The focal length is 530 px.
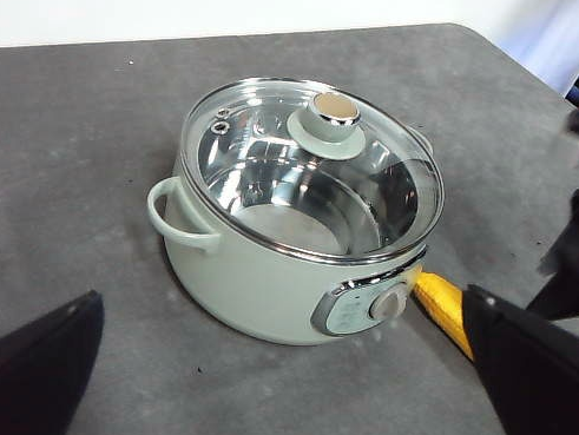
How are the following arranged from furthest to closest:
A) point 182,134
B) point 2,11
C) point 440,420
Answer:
point 2,11, point 440,420, point 182,134

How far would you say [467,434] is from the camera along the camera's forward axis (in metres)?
0.481

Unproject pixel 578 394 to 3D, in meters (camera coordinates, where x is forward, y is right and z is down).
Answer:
(0.092, 0.048, 0.030)

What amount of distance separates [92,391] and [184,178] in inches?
7.19

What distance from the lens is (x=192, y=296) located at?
490 mm

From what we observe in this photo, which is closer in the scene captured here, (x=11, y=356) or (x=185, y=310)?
(x=11, y=356)

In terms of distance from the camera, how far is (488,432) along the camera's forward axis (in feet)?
1.597

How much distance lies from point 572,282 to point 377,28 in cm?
72.2

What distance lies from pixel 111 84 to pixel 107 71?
0.098 feet

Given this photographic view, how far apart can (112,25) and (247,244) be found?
524 millimetres

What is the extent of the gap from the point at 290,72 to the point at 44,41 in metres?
0.355

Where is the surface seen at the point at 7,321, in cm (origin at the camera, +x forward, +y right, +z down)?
(44.9, -23.5, 8.6)

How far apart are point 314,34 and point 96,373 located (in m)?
0.696

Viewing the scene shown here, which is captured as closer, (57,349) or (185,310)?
(57,349)

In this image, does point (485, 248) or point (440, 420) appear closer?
point (440, 420)

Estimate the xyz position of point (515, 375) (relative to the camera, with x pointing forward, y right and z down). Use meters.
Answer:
(0.110, 0.045, 0.032)

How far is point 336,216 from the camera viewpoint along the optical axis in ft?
1.897

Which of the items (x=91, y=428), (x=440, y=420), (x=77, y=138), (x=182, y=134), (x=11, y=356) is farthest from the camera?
(x=77, y=138)

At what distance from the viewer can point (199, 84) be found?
74.8 centimetres

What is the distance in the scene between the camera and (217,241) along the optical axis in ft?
1.349

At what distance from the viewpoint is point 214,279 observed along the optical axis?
0.443 m

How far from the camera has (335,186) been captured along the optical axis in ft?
1.852

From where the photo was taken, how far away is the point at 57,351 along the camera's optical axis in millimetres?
107
